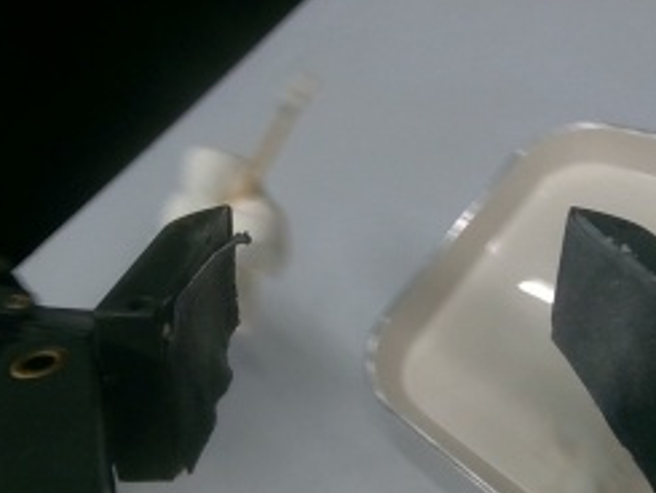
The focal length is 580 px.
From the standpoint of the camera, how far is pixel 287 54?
0.473 meters

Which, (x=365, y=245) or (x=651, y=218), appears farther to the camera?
(x=365, y=245)

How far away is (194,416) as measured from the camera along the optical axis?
0.251 feet

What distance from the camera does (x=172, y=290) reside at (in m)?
0.071

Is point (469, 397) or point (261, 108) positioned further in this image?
point (261, 108)

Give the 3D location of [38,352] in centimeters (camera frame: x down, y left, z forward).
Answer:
(1.2, 3.3, 6.8)

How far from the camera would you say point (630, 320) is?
0.264 ft

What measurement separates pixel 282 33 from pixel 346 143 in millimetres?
198

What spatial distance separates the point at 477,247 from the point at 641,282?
17.8cm

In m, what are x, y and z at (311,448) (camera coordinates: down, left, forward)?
(0.083, 0.006, 0.243)

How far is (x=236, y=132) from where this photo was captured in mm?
435

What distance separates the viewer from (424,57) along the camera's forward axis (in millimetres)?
375

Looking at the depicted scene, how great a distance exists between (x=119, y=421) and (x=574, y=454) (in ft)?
0.542

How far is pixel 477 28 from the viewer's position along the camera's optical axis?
0.364m

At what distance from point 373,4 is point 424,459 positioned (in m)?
0.362

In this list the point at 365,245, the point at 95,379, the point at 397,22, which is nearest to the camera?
the point at 95,379

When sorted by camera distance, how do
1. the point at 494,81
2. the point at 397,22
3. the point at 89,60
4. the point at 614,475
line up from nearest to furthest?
the point at 614,475 → the point at 494,81 → the point at 397,22 → the point at 89,60

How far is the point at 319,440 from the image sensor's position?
24.3 centimetres

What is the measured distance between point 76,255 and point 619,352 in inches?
16.67

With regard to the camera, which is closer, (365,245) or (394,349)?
(394,349)

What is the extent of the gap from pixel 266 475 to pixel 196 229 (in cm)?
18.5

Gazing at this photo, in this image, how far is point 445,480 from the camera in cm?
20.8

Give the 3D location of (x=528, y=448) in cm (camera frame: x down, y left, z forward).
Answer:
(6.8, -6.8, 19.8)
